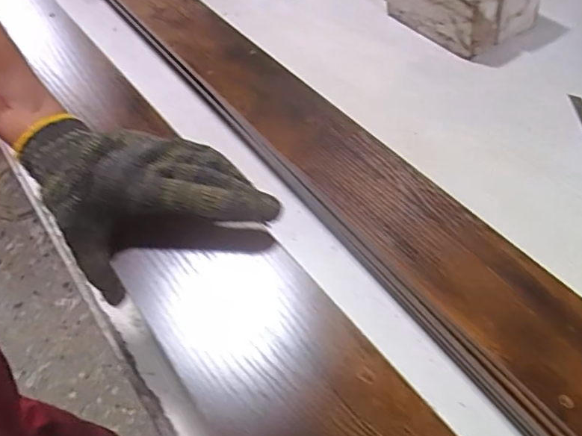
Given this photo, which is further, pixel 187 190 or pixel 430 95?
pixel 430 95

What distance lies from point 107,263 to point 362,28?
66.9 centimetres

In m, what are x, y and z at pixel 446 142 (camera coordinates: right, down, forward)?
(0.213, -0.104, 0.635)

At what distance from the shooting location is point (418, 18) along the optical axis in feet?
2.518

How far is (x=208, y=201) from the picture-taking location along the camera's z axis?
0.343m

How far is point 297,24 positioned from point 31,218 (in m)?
1.503

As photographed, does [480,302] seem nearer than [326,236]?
Yes

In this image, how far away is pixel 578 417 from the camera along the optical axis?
0.340 metres

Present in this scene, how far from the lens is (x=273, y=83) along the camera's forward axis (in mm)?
654

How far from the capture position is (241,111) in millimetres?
631

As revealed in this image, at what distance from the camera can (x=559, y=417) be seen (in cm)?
34.5

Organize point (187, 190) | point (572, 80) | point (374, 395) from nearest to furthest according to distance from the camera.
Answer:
point (374, 395)
point (187, 190)
point (572, 80)

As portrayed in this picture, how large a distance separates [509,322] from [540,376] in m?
0.048

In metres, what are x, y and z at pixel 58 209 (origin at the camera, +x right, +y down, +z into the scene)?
(-0.158, -0.007, 0.363)

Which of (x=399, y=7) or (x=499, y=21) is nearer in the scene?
(x=499, y=21)

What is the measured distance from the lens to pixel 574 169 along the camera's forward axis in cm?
55.6

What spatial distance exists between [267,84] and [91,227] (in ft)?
1.193

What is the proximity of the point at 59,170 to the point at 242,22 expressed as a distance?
64.9cm

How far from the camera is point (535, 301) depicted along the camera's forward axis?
0.400 m

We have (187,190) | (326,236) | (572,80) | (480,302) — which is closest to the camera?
(187,190)

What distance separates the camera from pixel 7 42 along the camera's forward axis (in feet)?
1.262

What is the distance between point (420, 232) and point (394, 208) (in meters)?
0.039

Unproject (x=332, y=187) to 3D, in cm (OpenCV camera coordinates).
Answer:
(4.7, -3.4, 52.7)
